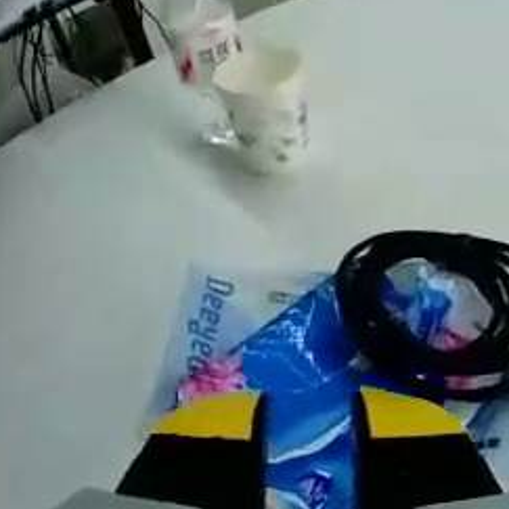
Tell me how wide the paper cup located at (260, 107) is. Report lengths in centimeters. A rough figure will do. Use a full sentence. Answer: A grasp on the paper cup located at (260, 107) requires a jaw opening of about 5 centimeters.
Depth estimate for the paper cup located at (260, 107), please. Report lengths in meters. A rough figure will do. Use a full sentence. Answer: Along the camera's viewing axis, the paper cup located at (260, 107) is 0.29 meters out.
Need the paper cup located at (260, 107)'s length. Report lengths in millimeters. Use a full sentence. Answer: End to end, the paper cup located at (260, 107) spans about 98 millimeters.
